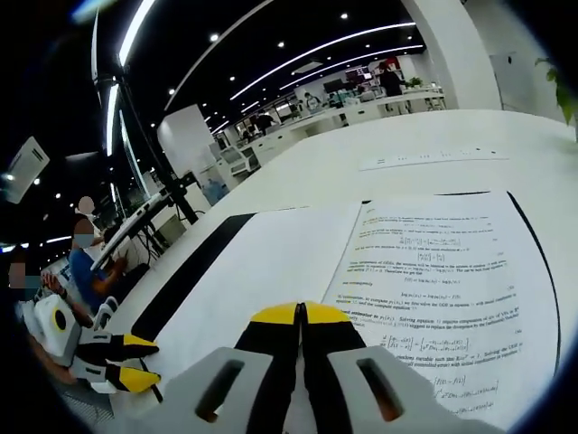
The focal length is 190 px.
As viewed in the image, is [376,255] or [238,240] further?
[238,240]

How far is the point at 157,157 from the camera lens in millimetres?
435

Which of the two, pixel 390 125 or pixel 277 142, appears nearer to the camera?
pixel 390 125

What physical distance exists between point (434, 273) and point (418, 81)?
5.63 m

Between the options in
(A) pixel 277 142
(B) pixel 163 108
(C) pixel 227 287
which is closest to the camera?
(C) pixel 227 287

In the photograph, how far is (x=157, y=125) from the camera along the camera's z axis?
344.7 centimetres

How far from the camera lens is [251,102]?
16.787 feet

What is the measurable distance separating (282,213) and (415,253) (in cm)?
20.5

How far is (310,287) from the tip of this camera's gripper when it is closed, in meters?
0.02

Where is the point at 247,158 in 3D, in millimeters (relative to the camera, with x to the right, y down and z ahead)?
(-798, -1031, 2924)

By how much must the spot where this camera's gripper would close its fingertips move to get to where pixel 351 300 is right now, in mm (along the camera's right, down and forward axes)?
(34, -8, -6)

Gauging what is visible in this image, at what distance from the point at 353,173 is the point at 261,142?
8.507ft

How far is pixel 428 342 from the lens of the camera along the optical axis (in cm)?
7.0

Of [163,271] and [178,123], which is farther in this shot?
[178,123]

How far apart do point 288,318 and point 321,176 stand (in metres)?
0.32

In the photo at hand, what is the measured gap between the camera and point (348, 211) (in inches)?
8.38

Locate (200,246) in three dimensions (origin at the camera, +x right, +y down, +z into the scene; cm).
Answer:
(-19.0, 4.8, 33.8)

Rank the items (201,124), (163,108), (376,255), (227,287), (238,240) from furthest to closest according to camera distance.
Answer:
1. (201,124)
2. (163,108)
3. (238,240)
4. (227,287)
5. (376,255)

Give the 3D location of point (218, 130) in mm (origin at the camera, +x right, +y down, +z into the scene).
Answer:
(-2488, -2883, 5173)

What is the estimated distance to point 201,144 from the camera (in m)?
4.07

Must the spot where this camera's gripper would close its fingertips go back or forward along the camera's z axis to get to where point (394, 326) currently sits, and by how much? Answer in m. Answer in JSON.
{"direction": "back", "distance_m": 0.036}

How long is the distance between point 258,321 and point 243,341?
1.7 centimetres

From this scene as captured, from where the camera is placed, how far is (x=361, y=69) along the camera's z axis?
340.2 cm

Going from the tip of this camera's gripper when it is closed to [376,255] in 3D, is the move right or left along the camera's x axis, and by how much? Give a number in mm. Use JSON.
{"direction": "right", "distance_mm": 60}

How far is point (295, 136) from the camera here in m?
2.42

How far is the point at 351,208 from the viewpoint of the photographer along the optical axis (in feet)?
0.70

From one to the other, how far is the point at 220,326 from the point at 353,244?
14.5cm
